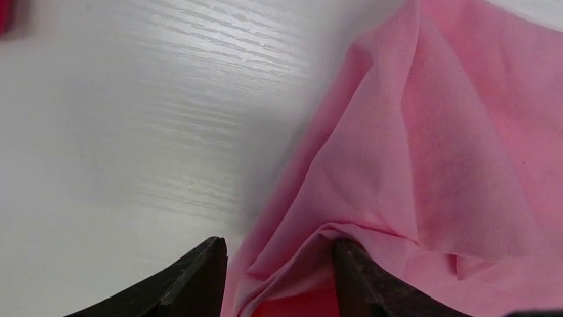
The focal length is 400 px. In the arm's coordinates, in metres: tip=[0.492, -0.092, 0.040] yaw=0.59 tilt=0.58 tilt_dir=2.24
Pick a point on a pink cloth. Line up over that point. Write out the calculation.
Pink cloth: pixel (458, 150)
Going straight down, the gripper lands at: (278, 243)
Offset right in the image: about 0.062 m
Offset up in the image: about 0.035 m
Image right, in the arm's axes = (cos(yaw), sin(yaw)) = (cos(0.59), sin(0.59)) = (0.831, 0.556)
Image up, in the arm's axes = (-sin(yaw), cos(yaw)) = (-0.556, 0.831)
Move = offset right * image right + offset up * image up = 0.062 * (0.831, 0.556) + 0.035 * (-0.556, 0.831) = (0.032, 0.064) m
New position = tip + move = (0.492, -0.092) + (0.032, 0.064) = (0.524, -0.028) m
Length of the move = sqrt(0.032^2 + 0.064^2) = 0.072 m
Already lined up (within 0.02 m)? 0.072 >= 0.02, so no
